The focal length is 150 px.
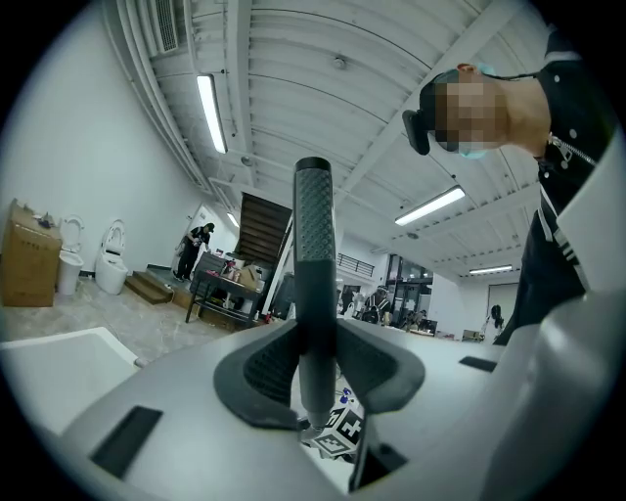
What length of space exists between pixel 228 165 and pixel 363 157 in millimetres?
2540

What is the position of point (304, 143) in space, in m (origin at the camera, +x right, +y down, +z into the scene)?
(-0.114, -1.421, 1.717)

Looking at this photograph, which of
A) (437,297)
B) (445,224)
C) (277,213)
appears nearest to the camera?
(445,224)

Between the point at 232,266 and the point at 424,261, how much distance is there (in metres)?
4.84

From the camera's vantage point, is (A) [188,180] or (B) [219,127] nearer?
(B) [219,127]

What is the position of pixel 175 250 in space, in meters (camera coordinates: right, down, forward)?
(-3.480, 0.030, 2.933)

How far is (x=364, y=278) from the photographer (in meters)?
5.59

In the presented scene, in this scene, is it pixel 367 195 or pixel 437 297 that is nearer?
pixel 367 195

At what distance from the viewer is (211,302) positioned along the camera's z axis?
2.07m

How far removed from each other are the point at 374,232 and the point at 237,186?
10.534 feet

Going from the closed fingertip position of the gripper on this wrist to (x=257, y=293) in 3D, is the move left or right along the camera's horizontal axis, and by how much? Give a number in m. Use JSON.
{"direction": "left", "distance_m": 0.810}

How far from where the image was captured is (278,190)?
2.93 metres

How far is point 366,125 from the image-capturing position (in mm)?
1260

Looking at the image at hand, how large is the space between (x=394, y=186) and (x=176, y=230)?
4.54 meters

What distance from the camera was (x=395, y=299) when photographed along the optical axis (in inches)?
230.48

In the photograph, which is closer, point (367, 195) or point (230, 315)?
point (230, 315)

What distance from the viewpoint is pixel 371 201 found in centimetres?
241.9

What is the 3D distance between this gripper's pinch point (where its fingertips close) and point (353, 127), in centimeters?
191.7

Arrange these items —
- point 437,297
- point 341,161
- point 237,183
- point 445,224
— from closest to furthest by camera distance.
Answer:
point 341,161 → point 445,224 → point 237,183 → point 437,297

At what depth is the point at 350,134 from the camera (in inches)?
56.02

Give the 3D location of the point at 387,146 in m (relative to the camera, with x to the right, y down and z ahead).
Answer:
(0.769, -1.071, 1.245)

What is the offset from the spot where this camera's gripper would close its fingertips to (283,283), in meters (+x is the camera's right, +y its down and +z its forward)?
(-0.617, 0.625, 2.802)

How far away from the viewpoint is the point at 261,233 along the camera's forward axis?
388.0 cm

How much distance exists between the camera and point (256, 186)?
288.7 cm

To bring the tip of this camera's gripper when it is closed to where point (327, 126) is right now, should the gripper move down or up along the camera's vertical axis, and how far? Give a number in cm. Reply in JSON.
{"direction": "up", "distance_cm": 147.6}

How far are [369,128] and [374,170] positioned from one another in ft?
2.04

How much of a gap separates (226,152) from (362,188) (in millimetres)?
2137
